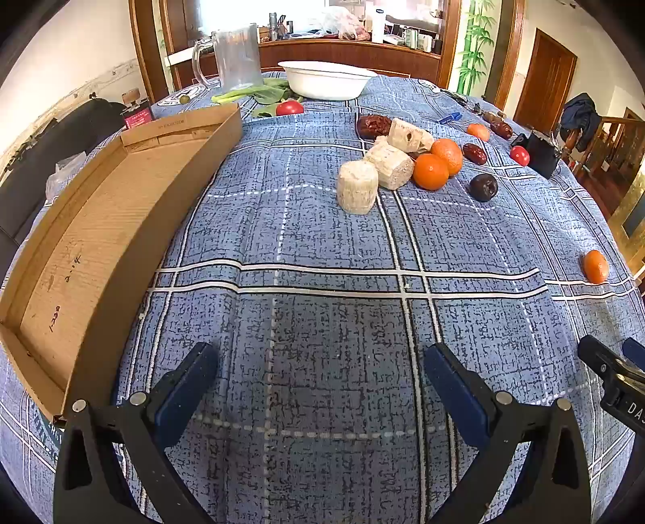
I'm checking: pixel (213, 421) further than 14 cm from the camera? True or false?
false

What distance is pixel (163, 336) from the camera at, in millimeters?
The range from the camera to pixel (163, 336) is 113 mm.

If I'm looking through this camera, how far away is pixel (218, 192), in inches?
From where the picture was taken, pixel (218, 192) is about 7.2 in away.

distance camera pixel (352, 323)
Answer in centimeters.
Seen from the camera, pixel (352, 323) lies at a depth of 12.1 cm.

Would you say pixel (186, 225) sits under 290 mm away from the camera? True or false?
true

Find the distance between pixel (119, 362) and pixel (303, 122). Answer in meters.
From pixel (119, 362) to pixel (303, 122) it is 0.286 m.

